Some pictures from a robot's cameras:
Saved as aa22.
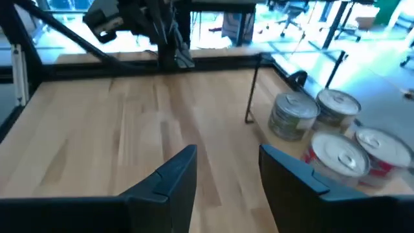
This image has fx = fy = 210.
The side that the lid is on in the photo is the right.
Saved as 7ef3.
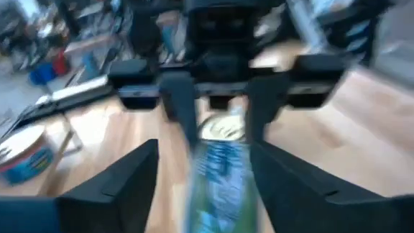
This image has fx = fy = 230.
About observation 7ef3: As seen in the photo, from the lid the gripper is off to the right.
